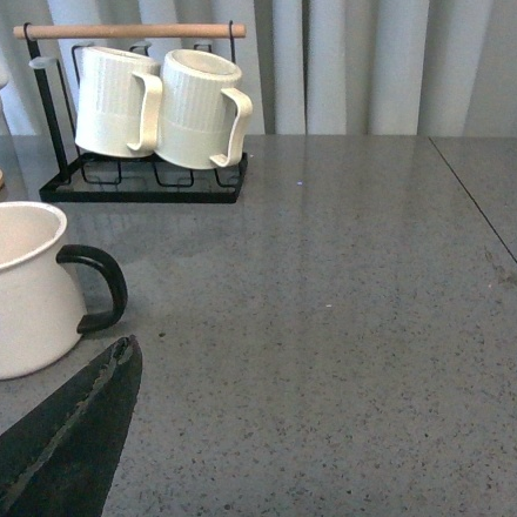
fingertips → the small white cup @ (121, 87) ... 38.6 cm
